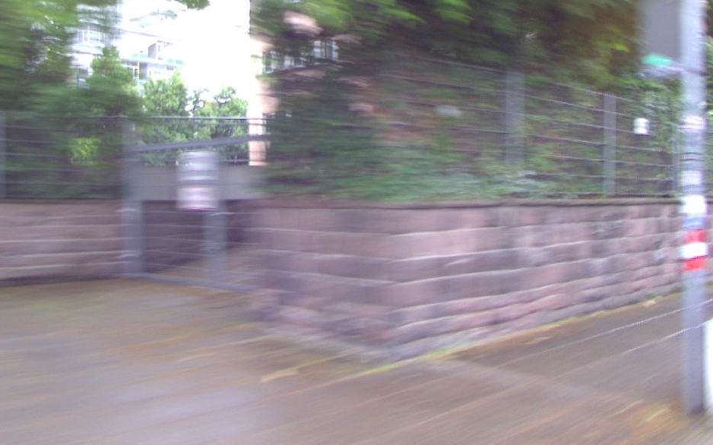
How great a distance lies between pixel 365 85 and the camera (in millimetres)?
7050

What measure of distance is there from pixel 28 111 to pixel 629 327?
8.82 metres

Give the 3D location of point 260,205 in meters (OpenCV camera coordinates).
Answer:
(-0.99, -0.16, 7.75)

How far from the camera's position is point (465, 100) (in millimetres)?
7615

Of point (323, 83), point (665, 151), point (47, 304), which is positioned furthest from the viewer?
point (665, 151)

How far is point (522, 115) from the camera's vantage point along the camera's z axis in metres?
8.51

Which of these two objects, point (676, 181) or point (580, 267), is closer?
point (580, 267)

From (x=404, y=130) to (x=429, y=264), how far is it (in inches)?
47.5

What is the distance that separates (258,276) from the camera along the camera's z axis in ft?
25.8

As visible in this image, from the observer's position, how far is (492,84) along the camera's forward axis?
805cm

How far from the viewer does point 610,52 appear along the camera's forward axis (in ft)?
35.9

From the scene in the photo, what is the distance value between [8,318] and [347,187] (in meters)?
4.21

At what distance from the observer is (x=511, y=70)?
26.7 feet

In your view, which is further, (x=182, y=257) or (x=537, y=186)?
(x=182, y=257)

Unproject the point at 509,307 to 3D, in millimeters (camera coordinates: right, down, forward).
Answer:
(1525, 832, 8147)

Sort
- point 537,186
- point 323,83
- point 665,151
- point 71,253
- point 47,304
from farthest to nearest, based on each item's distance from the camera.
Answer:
point 665,151
point 71,253
point 47,304
point 537,186
point 323,83

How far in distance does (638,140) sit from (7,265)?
355 inches

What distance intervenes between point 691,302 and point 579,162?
293 centimetres

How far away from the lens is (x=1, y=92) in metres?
10.5

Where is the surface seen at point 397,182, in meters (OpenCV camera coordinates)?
(0.35, -0.34, 6.83)

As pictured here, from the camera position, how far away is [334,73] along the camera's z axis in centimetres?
710

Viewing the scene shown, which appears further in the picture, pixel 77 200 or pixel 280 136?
pixel 77 200

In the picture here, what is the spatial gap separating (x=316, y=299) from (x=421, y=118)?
192 centimetres
